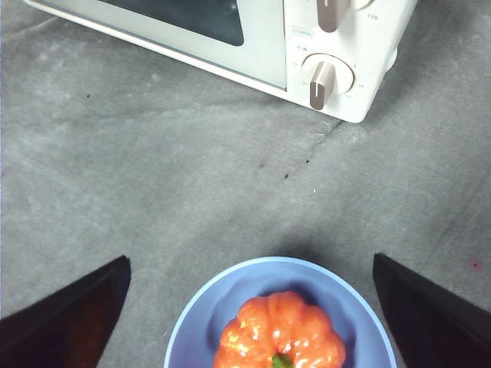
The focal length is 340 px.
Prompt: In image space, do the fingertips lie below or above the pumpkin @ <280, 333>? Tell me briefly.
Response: In the picture, the fingertips are above the pumpkin @ <280, 333>.

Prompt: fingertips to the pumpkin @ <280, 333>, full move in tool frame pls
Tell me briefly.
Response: 0.016 metres right, 0.081 metres down and 0.050 metres forward, gripper frame.

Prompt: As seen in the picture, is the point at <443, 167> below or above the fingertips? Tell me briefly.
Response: In the picture, the point at <443, 167> is above the fingertips.

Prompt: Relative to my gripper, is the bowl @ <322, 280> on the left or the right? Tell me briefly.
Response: right

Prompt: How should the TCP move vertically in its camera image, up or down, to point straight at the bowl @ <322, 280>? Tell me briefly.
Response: Down, in the image.

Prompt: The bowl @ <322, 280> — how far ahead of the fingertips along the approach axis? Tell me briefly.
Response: 0.081 metres along the approach axis.

